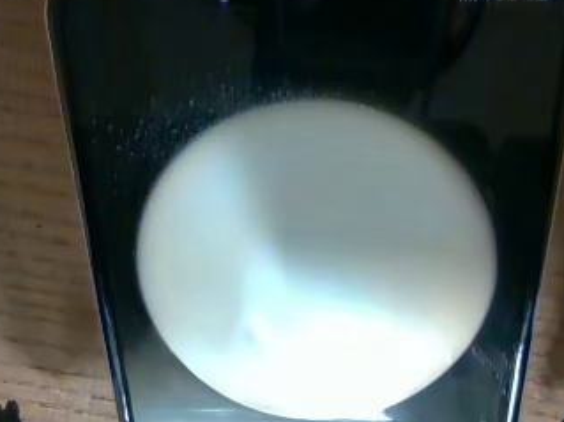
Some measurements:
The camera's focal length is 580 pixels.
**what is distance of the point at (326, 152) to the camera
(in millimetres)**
From where the picture was taken, the point at (326, 152) is about 81 mm away.

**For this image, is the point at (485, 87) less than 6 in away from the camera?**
yes

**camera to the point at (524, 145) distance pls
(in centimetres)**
The distance between the lens and the point at (524, 145) is 8.1 cm.

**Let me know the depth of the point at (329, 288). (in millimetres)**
The depth of the point at (329, 288) is 88 mm.

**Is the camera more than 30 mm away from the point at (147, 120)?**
yes

